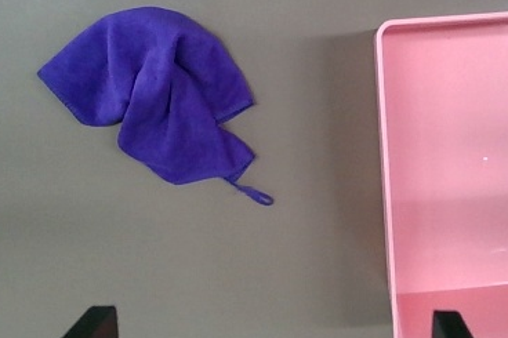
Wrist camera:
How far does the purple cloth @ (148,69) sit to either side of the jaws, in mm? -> left by 152mm
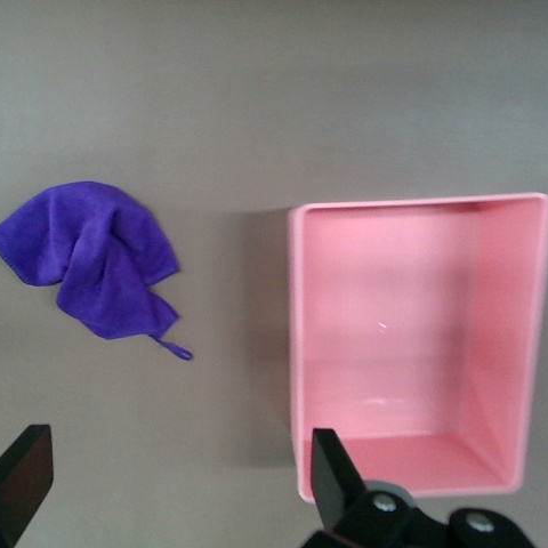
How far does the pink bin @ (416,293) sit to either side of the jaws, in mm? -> right by 257mm
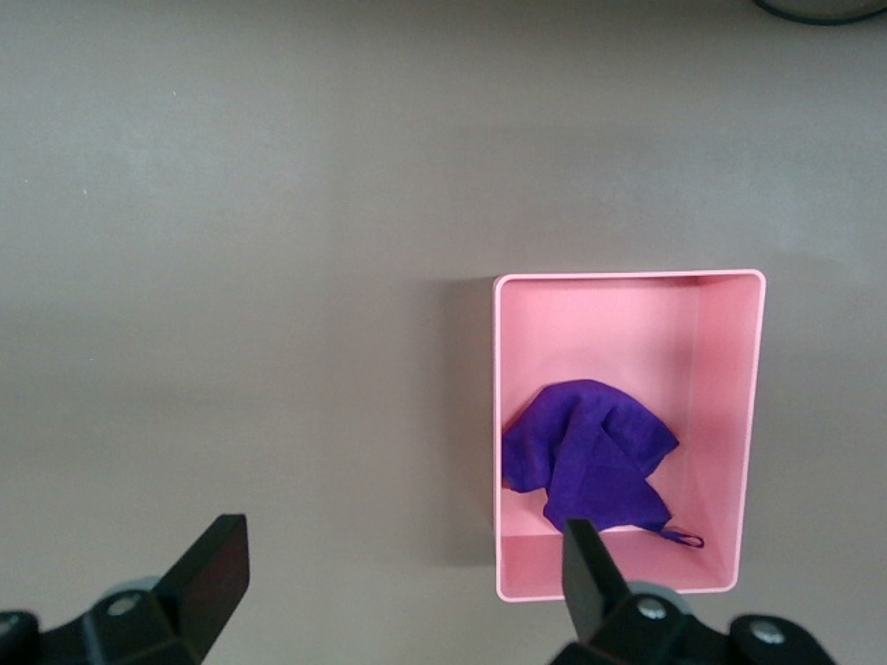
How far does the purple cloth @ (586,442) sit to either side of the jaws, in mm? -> right by 163mm
